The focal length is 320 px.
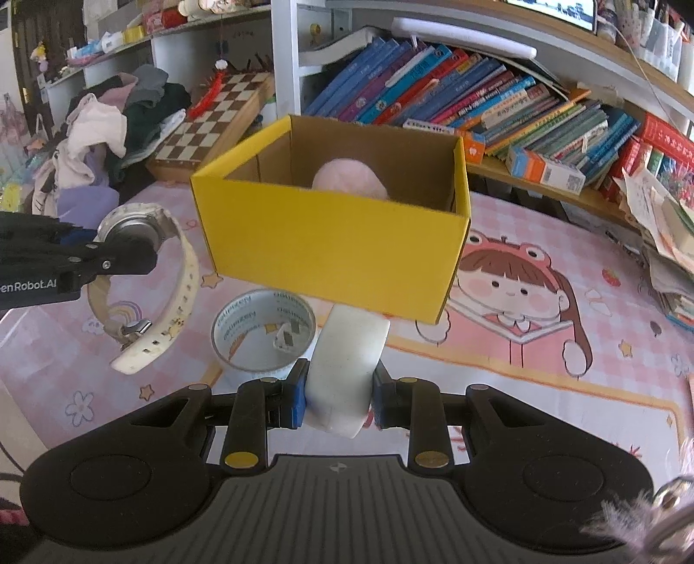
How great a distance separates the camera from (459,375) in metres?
0.26

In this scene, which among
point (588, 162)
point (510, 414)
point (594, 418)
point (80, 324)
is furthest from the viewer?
point (588, 162)

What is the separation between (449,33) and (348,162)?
0.821 feet

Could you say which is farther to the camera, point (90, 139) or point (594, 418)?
point (90, 139)

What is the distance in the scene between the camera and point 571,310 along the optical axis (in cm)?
30.8

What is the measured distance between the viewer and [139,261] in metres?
0.16

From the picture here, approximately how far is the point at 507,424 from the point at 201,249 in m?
0.38

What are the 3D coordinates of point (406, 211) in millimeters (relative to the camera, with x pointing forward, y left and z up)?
(222, -50, 54)

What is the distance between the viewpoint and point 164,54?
584 millimetres

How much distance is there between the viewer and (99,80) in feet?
2.28

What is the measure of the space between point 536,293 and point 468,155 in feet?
0.92

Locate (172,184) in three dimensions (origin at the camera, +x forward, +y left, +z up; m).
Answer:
(0.509, 0.293, 0.187)

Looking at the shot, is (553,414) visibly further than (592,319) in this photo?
No

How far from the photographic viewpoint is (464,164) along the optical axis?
11.40 inches

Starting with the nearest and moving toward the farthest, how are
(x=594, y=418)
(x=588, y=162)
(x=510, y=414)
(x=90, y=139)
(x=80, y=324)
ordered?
(x=510, y=414) < (x=594, y=418) < (x=80, y=324) < (x=90, y=139) < (x=588, y=162)

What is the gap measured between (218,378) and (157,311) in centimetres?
11.4

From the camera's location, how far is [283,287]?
0.32 metres

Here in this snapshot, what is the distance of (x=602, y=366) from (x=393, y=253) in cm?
26.3

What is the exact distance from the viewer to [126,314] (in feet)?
0.99

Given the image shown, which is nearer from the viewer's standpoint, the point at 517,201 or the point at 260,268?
the point at 260,268

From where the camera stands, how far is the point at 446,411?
0.283ft

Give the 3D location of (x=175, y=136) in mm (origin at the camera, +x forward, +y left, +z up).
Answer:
(508, 302, 285)

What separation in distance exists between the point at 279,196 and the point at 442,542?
0.24 m
